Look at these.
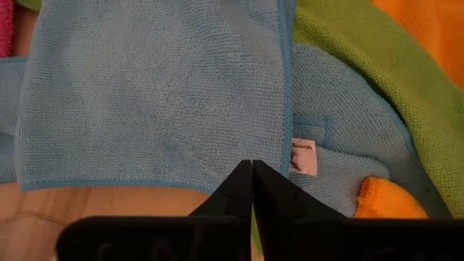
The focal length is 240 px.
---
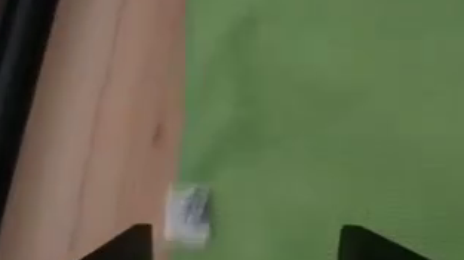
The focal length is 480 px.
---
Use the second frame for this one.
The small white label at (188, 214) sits 7.5 inches from the camera.
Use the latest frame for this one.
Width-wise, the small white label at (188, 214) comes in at 0.7 inches.
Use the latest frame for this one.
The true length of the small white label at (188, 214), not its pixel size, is 1.0 inches.
